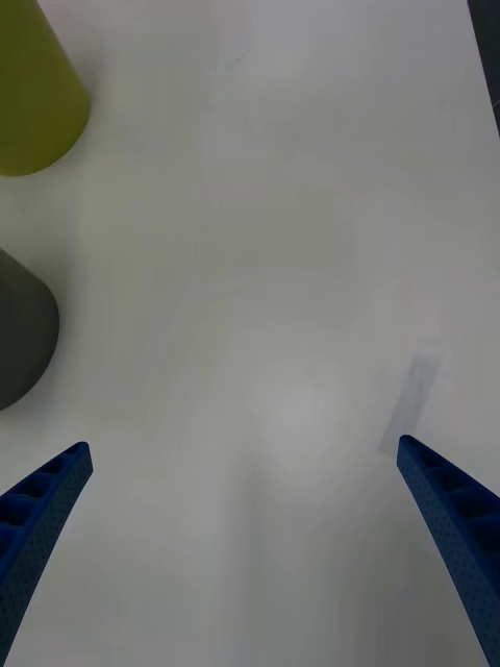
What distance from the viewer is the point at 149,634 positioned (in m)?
0.311

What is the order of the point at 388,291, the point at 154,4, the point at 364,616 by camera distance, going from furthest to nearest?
the point at 154,4
the point at 388,291
the point at 364,616

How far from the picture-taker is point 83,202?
45.1cm

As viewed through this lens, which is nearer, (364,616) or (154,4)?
(364,616)

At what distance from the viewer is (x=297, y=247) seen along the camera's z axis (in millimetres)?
382

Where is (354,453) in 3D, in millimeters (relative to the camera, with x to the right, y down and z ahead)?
(84, 93, 322)

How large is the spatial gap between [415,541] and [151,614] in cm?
20.9

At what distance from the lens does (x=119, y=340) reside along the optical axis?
39.2 cm

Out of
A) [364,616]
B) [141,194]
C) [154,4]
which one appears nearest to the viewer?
[364,616]

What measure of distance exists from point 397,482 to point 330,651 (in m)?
0.127

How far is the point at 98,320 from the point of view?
0.403 metres

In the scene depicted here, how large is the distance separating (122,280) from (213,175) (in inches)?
5.66

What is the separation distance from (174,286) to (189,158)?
148mm

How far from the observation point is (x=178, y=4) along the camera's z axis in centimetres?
51.2

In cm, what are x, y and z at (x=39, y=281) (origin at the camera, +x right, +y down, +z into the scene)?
(-20.9, -5.4, 40.7)

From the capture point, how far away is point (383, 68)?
421 millimetres

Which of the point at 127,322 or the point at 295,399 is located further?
the point at 127,322

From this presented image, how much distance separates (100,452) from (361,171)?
0.356m

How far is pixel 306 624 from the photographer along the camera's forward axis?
0.295m

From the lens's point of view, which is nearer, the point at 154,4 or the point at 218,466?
the point at 218,466

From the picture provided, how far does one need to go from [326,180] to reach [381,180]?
51 mm

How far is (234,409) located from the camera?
35.0 cm

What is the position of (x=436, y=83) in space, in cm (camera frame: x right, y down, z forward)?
(18.7, -25.0, 40.3)
